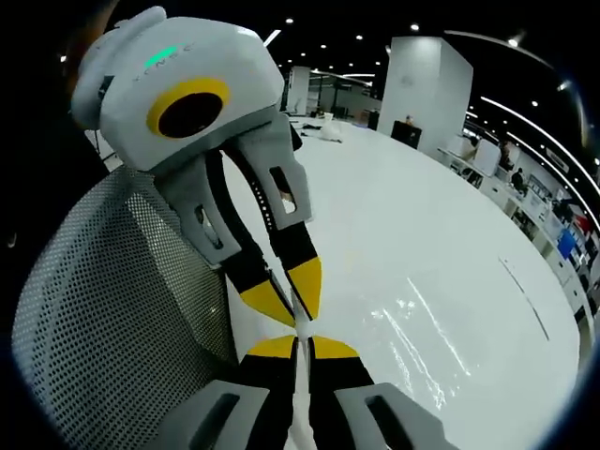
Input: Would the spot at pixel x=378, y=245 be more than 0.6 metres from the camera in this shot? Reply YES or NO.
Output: NO
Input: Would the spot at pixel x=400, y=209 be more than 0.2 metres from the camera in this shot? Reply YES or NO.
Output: YES
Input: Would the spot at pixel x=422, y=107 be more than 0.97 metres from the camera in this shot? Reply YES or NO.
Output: YES
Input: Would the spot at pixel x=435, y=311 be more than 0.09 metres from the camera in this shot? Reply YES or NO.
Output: YES
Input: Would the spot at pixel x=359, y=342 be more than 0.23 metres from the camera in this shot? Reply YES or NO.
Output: NO
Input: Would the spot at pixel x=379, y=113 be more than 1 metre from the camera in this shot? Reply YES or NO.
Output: YES
